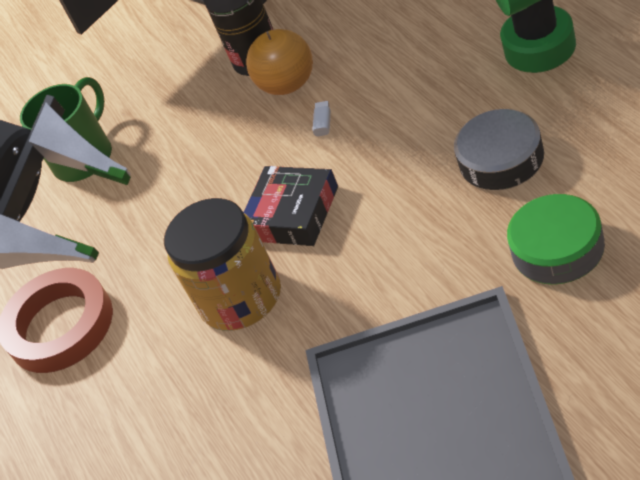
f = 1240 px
the jar located at [222, 264] depth (from camera): 112.8 cm.
the surface at [271, 41] depth (from camera): 135.8 cm.
the box located at [291, 204] depth (from camera): 124.4 cm.
the surface at [154, 229] depth (from camera): 131.8 cm.
the can located at [556, 239] depth (from camera): 110.9 cm.
the surface at [276, 70] depth (from camera): 135.2 cm.
